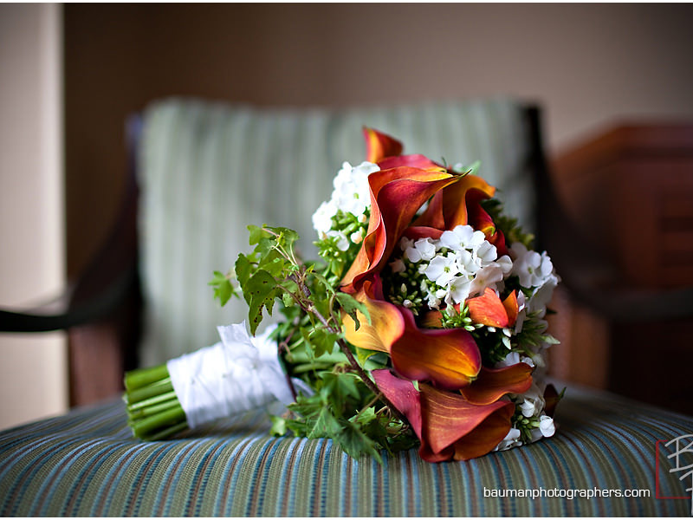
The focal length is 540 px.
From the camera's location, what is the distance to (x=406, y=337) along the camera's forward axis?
0.36 metres

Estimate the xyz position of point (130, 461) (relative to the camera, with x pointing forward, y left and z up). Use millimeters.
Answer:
(401, 160, -149)

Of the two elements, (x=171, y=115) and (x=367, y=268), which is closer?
(x=367, y=268)

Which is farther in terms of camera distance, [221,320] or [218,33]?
[218,33]

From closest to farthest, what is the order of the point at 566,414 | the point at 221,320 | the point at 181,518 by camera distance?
the point at 181,518
the point at 566,414
the point at 221,320

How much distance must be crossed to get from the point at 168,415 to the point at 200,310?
1.20 feet

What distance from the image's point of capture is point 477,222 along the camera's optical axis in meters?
0.42

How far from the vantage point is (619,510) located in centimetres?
35

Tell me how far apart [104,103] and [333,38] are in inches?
23.9

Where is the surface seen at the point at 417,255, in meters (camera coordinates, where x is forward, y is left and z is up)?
(0.39, -0.05, 0.00)

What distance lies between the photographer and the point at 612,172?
1063 millimetres

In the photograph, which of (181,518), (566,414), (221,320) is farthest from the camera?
(221,320)

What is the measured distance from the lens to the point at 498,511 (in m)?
0.35

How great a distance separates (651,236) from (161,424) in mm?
939

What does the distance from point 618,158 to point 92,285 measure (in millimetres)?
951

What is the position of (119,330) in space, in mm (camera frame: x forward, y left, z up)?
(783, 328, -102)

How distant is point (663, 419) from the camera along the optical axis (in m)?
0.46

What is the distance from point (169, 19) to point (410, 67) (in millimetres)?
636

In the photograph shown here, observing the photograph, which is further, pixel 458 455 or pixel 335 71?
pixel 335 71

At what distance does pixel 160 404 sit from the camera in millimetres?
491

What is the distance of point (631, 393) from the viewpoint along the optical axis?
0.88 m

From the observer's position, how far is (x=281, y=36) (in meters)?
1.43

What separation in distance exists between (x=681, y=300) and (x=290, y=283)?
0.48m
